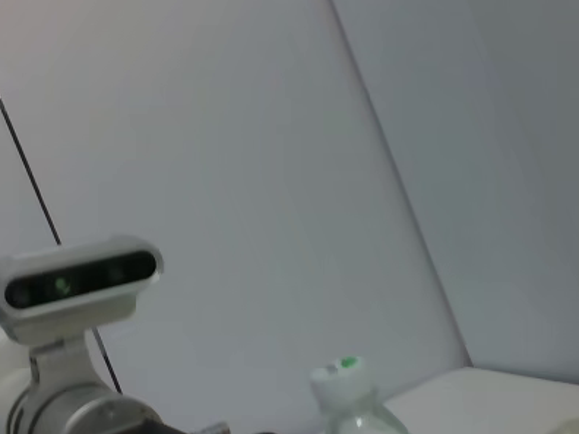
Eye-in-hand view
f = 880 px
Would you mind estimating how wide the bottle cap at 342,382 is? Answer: about 3.0 centimeters
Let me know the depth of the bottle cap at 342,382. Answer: about 45.3 centimeters
